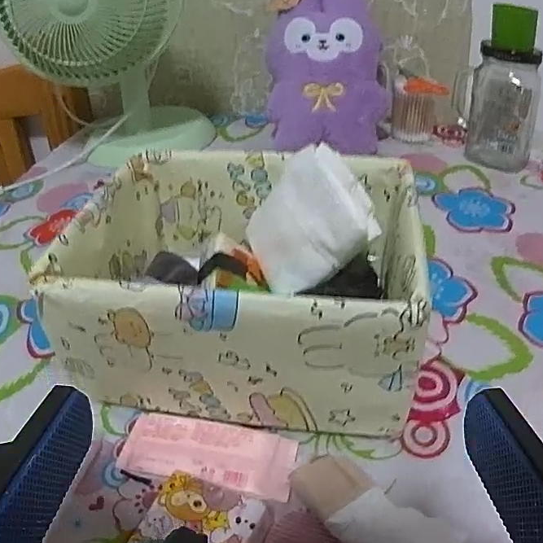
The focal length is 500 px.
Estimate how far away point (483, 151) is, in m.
0.53
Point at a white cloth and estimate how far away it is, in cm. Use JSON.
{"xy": [314, 221], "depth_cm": 29.6}
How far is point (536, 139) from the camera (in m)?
0.61
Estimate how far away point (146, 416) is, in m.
0.27
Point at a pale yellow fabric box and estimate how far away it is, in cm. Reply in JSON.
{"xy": [319, 365], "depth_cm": 22.6}
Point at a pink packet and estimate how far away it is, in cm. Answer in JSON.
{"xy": [229, 457], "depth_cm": 24.6}
